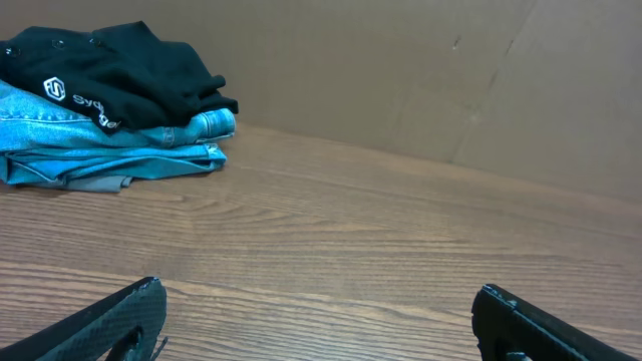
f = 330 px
- claw tip to the blue cloth at column 56, row 150 distance (centimetres): 34.8
